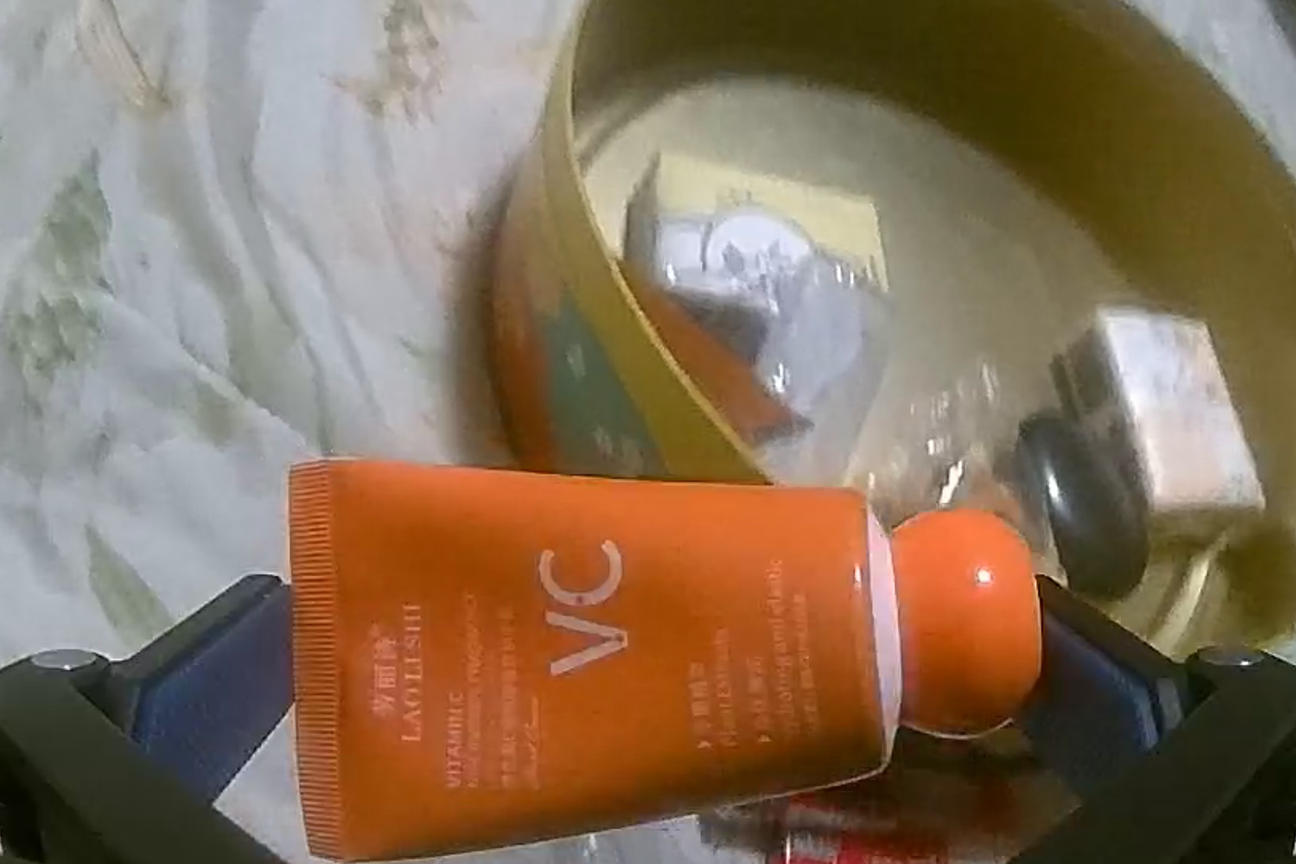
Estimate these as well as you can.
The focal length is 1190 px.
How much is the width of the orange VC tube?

Around 1.5 in

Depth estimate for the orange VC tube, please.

Around 5.2 in

